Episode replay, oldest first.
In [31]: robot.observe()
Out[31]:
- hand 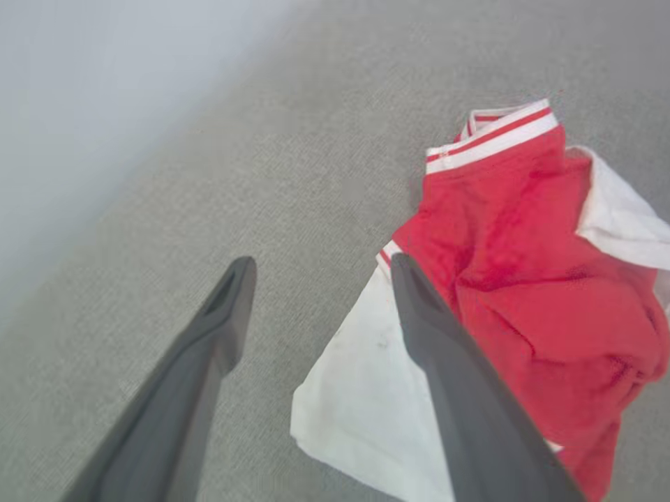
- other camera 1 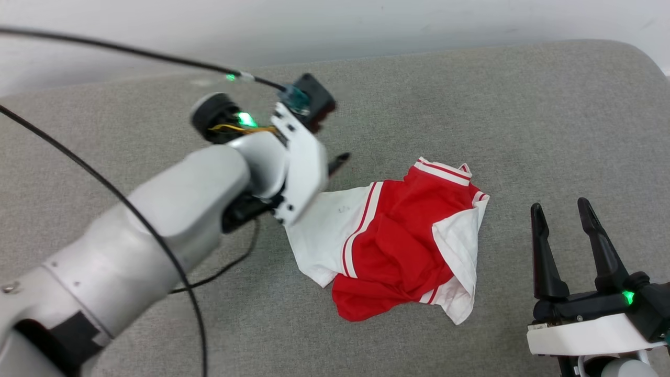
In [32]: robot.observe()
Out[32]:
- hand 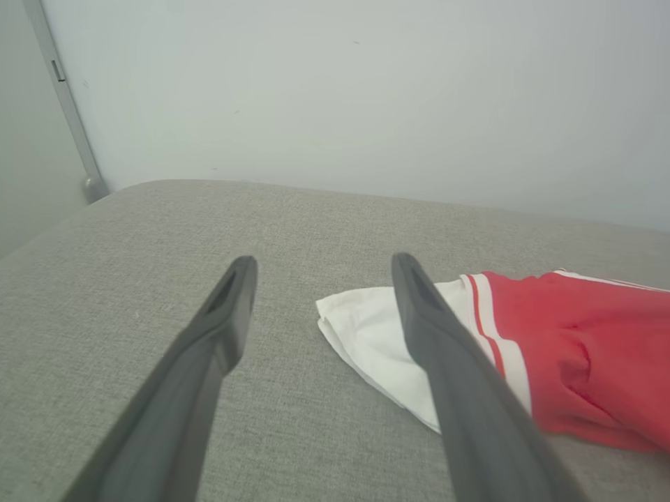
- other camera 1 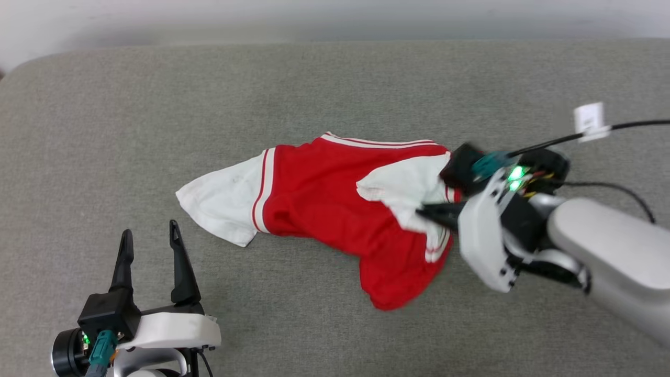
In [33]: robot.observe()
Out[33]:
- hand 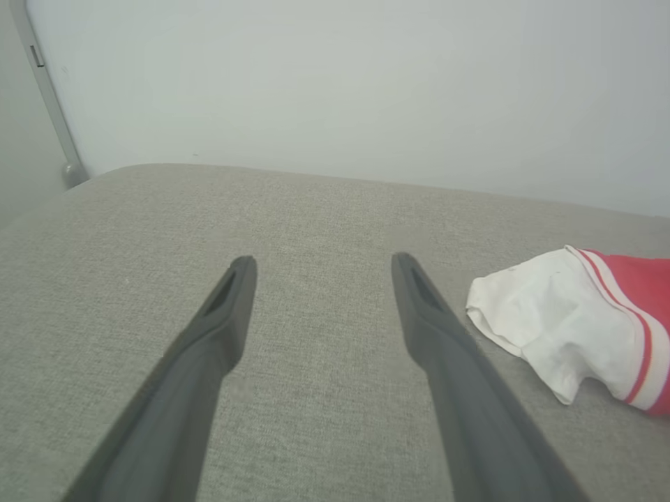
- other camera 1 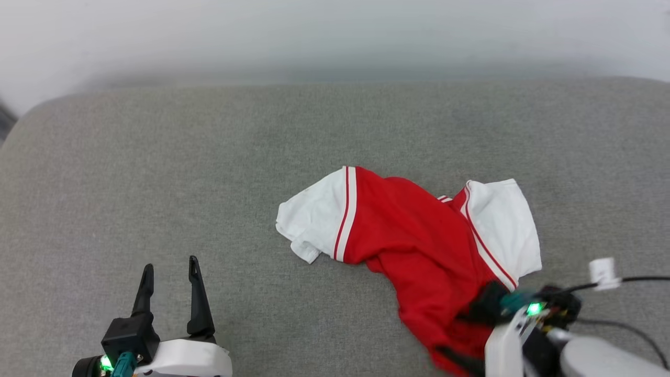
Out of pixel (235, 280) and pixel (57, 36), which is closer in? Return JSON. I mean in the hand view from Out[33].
{"result": "pixel (235, 280)"}

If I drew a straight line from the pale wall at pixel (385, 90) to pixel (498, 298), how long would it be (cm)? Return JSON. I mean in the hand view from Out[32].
{"result_cm": 40.9}

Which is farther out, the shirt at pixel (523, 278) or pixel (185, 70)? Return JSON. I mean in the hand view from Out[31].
{"result": "pixel (185, 70)"}

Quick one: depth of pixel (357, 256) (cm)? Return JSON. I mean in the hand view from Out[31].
{"result_cm": 25.4}

